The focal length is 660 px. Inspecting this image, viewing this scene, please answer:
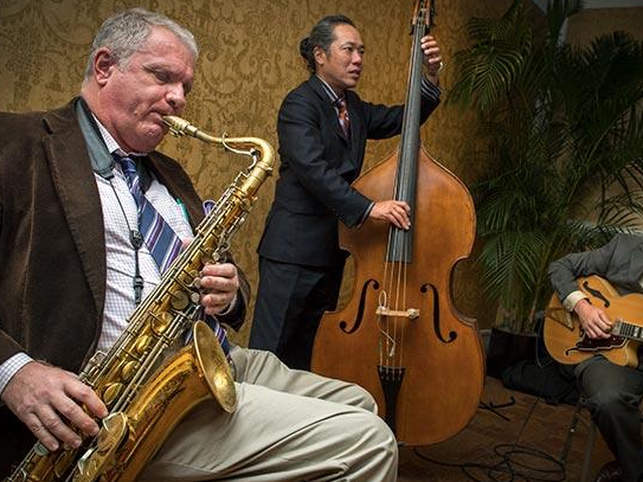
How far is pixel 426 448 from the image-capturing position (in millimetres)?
2827

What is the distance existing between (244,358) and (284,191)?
0.98 m

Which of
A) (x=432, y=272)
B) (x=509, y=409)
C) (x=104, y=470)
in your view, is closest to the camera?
(x=104, y=470)

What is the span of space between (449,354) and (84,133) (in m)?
1.36

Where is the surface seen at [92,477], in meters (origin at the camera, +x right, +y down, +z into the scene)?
(-0.38, 0.39, 1.11)

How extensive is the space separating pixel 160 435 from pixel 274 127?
1.99 metres

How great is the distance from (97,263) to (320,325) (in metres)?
1.16

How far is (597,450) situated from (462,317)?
1.42m

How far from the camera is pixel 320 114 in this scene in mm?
2410

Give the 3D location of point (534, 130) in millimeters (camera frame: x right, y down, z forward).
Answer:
(1425, -735, 4385)

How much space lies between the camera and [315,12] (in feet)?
10.0

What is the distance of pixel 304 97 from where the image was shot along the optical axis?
2.40 m

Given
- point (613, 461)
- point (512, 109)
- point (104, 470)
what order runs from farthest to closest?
point (512, 109)
point (613, 461)
point (104, 470)

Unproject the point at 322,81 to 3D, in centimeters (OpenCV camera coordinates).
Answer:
(1, -59, 249)

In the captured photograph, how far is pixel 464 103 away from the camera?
154 inches

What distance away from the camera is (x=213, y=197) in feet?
9.11

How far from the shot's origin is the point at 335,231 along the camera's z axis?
2.46 m

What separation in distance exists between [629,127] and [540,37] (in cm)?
123

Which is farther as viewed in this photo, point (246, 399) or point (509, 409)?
point (509, 409)

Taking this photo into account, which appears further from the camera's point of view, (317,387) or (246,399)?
(317,387)

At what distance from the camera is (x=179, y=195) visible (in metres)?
1.59

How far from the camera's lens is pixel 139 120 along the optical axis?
144cm

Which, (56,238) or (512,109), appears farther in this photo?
(512,109)
